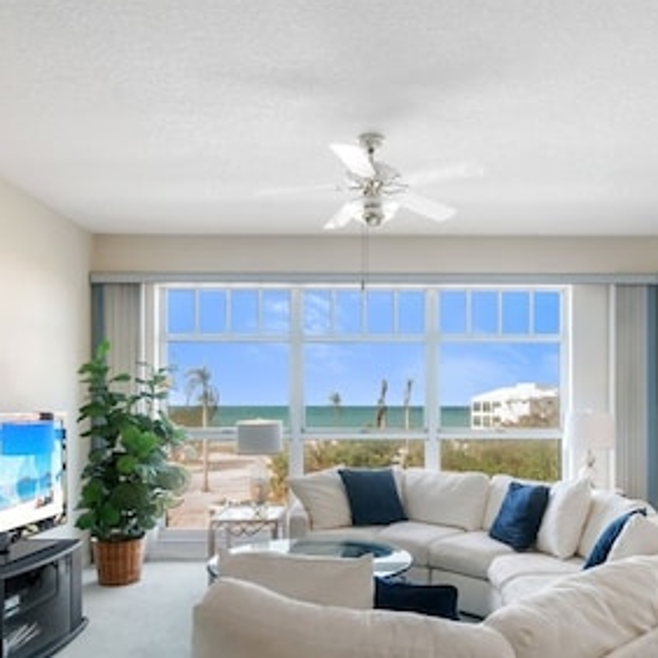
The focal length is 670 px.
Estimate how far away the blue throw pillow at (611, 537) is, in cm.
327.0
